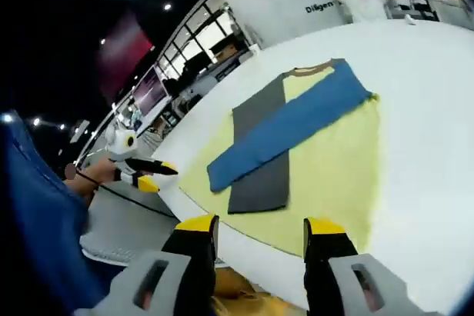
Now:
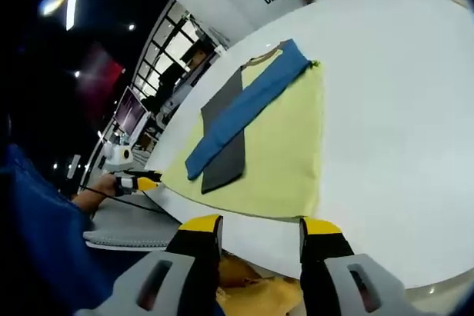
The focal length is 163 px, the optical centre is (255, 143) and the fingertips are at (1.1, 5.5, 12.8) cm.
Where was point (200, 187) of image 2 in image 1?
[226, 205]
